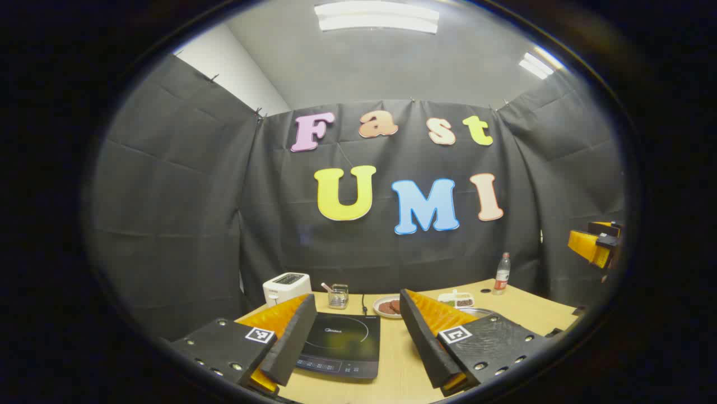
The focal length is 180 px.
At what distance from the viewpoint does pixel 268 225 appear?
3.220ft

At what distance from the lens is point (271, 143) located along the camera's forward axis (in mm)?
1120

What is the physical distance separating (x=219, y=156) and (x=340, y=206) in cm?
86.7

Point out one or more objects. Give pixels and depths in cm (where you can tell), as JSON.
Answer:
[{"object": "white toaster", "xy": [287, 287], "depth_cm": 57.4}, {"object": "black induction cooktop", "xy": [341, 342]}, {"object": "glass holder", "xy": [338, 296]}, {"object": "bottle", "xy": [502, 274], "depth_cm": 56.4}]

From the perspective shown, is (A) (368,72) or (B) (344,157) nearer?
(B) (344,157)

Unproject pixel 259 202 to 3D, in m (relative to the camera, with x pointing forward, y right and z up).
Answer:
(1.001, -0.625, 0.022)

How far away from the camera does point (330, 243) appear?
3.147ft

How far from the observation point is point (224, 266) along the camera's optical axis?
2.464 ft

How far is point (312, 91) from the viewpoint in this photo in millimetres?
2013

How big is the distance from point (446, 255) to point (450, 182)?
491 mm

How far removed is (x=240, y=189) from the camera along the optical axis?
996mm

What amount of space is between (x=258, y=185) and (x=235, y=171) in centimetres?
21.0

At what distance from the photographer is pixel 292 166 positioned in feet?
3.49

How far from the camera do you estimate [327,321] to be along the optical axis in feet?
1.62

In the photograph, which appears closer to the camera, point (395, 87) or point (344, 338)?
point (344, 338)

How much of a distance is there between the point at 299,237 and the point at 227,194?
0.56 meters

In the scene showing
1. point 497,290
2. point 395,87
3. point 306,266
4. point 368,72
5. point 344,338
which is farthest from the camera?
point 395,87

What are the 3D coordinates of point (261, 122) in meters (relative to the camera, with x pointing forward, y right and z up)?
(1.173, -0.801, 0.781)
